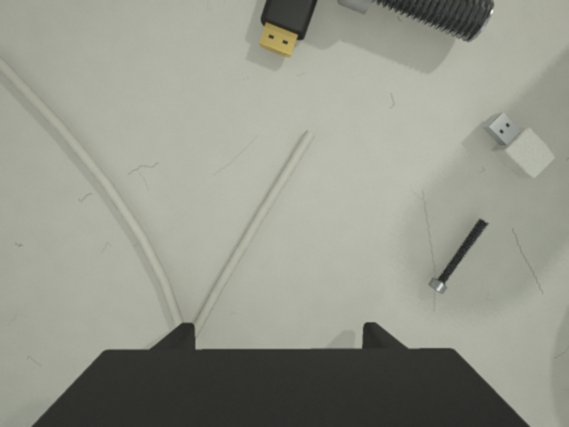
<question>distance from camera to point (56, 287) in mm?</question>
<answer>161 mm</answer>
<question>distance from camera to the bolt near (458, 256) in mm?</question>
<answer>155 mm</answer>
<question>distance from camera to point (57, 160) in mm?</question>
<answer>152 mm</answer>
